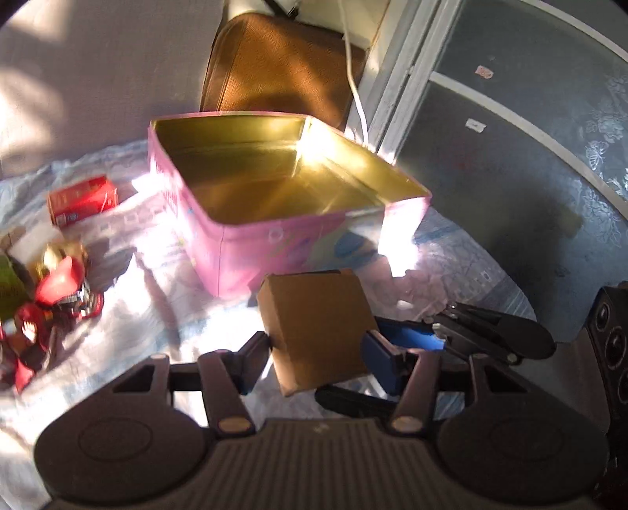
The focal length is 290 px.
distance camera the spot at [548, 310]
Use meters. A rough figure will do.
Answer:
0.46 m or so.
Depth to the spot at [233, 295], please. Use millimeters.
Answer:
Estimated at 236 mm.
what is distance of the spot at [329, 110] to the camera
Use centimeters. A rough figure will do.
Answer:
It's about 58 cm away.
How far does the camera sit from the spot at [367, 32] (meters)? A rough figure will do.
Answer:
I'd estimate 0.50 m.
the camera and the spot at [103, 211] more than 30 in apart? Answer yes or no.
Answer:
No.
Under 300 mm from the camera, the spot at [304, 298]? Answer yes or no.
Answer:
Yes.
